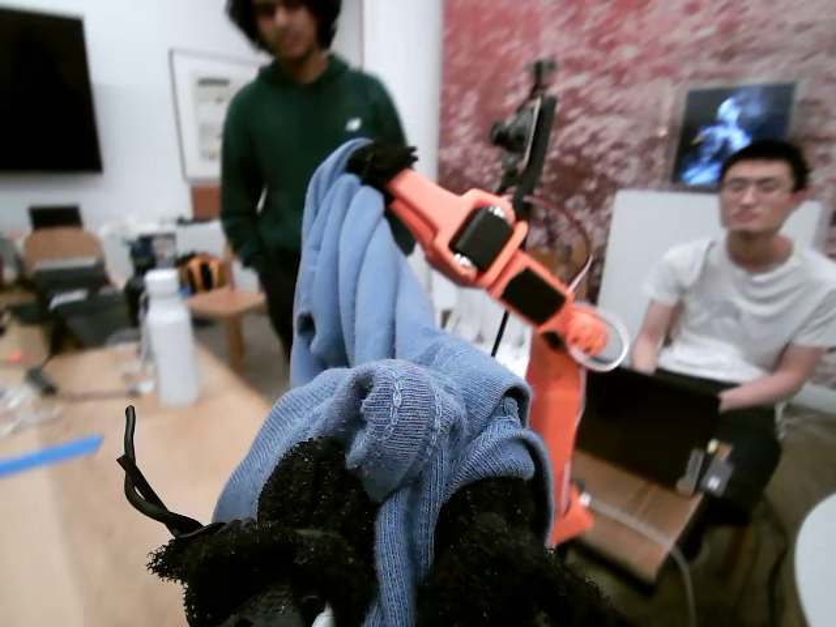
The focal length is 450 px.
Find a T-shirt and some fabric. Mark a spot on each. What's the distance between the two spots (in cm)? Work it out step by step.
T-shirt: pixel (741, 316), depth ≈ 116.4 cm
Fabric: pixel (285, 124), depth ≈ 104.1 cm
Difference in the image plane ≈ 122.1 cm
Depth difference = 116.4 − 104.1 = 12.3 cm
Straight-line distance = √(difference in the image plane² + depth difference²) = √(122.1² + 12.3²) = 122.7 cm
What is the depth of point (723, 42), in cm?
182.0
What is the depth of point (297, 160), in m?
1.063
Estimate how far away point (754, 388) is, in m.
1.156
